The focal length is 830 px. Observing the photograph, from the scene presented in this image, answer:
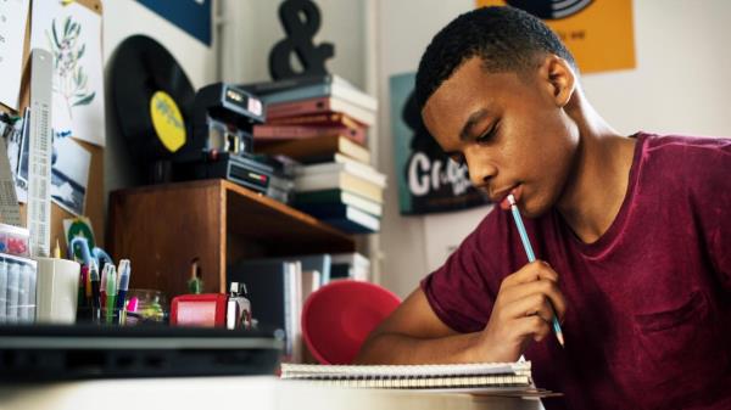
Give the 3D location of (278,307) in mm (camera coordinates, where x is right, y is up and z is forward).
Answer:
(-175, -206, 1665)

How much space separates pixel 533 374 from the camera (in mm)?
1202

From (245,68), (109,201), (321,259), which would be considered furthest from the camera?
(245,68)

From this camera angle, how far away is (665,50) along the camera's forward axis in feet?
6.32

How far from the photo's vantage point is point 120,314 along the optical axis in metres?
1.12

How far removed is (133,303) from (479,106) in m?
0.58

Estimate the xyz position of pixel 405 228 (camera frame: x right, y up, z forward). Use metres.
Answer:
(0.10, -0.06, 2.11)

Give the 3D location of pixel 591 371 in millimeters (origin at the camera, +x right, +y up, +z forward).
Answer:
(307, -227, 1125)

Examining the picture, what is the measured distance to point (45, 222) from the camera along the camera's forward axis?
48.4 inches

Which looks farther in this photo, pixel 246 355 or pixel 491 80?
pixel 491 80

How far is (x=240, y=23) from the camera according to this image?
7.22 ft

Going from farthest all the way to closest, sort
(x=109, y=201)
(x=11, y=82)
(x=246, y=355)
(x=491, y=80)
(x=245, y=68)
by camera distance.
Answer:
(x=245, y=68)
(x=109, y=201)
(x=11, y=82)
(x=491, y=80)
(x=246, y=355)

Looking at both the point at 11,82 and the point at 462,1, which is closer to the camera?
the point at 11,82

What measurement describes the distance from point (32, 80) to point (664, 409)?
1035mm

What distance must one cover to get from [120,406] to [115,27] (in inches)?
53.2

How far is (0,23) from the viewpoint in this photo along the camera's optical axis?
1.25 m

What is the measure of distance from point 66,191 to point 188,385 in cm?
108

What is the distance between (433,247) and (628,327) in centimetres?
98

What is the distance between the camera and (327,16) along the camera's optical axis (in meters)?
2.25

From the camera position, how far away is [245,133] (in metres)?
1.66

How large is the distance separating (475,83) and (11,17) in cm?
74

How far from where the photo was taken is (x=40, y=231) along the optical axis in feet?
3.97

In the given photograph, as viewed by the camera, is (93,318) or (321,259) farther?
(321,259)
